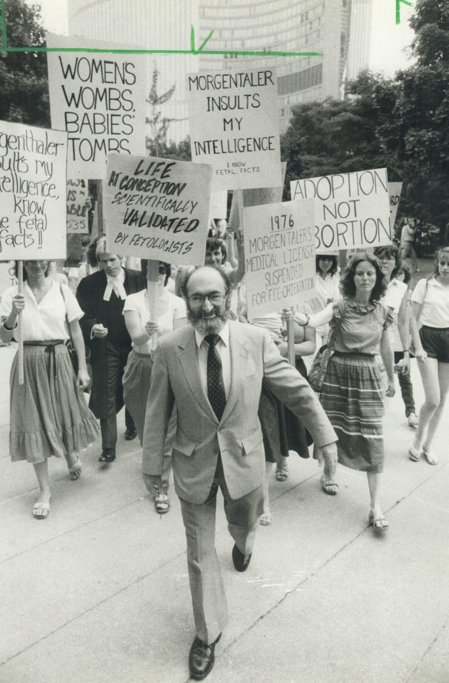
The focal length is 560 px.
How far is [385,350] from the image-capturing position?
4.10 metres

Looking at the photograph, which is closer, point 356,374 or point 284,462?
point 356,374

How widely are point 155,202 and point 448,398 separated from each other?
520 centimetres

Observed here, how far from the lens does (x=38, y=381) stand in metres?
4.02

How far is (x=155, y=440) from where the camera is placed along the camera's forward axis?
2.59 m

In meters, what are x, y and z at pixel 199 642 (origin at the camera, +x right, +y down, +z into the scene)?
(-0.12, 1.39, 2.59)

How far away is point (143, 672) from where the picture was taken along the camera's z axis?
2.54 m

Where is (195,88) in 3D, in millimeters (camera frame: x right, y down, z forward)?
(-216, -1900, 4215)

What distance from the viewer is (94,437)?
4367 millimetres

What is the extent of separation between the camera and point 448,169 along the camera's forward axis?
15.6 m

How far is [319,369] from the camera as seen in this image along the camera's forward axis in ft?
13.5

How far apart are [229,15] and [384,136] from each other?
15.1m

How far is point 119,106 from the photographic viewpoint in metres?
4.50

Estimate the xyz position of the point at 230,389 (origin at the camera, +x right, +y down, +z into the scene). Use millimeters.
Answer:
(27, 217, 2510)

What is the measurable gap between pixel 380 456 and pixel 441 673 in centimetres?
146

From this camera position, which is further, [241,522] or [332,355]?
[332,355]

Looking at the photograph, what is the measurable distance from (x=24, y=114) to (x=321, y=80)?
1021 cm

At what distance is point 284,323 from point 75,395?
1.68 meters

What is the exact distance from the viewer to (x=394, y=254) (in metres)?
5.57

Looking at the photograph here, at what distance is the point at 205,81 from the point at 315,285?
5.72ft

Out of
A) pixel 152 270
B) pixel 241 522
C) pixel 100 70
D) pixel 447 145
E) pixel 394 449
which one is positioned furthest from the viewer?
pixel 447 145

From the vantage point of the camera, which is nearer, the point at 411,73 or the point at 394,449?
the point at 394,449

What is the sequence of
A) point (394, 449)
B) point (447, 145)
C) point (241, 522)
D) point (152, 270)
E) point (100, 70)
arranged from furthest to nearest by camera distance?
1. point (447, 145)
2. point (394, 449)
3. point (100, 70)
4. point (152, 270)
5. point (241, 522)
